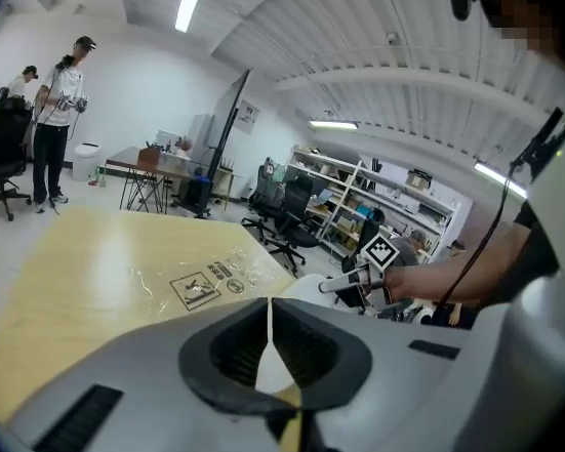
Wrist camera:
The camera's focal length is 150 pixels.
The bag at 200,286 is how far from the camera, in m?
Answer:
0.271
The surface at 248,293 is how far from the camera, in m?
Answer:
0.319
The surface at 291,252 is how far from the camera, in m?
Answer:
2.190
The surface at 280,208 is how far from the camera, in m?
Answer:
2.697
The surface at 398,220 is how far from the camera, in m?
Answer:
3.703
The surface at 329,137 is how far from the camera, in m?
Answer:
3.979
